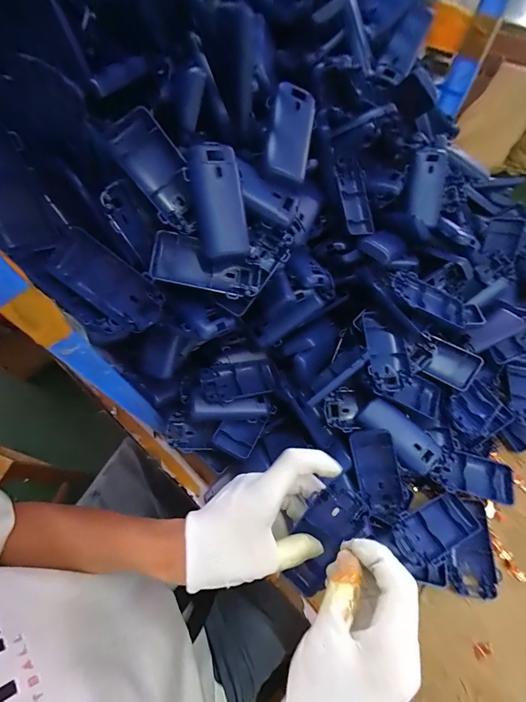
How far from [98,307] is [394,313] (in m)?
0.319

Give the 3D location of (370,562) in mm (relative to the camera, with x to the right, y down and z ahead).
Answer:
(79, 155, 237)

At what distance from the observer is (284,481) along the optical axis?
0.872 feet

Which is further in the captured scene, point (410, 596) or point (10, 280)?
point (410, 596)

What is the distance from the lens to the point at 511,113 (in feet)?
4.594

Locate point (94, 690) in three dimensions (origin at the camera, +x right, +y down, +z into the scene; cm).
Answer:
(-12.4, 25.0, 23.9)

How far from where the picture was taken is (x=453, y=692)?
0.316 meters

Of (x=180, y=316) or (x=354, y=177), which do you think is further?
(x=354, y=177)

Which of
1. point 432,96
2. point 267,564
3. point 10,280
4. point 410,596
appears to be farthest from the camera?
point 432,96

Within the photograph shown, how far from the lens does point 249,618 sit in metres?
0.447

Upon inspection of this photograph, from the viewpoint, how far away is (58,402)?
1543 millimetres

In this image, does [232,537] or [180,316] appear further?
[180,316]

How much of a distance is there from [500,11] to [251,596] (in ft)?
2.717

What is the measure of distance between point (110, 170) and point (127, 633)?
0.408m

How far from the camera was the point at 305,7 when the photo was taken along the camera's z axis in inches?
12.52

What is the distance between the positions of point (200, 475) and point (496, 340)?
427 mm

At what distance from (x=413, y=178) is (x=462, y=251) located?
0.360ft

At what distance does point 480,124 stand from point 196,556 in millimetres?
1961

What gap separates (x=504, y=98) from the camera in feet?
4.501

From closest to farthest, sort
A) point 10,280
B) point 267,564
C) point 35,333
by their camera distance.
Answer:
point 10,280 < point 35,333 < point 267,564

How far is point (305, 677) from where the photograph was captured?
8.46 inches

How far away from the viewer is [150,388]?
1.228 feet

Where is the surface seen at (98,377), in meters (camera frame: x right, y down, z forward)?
(-0.135, 0.022, 0.264)
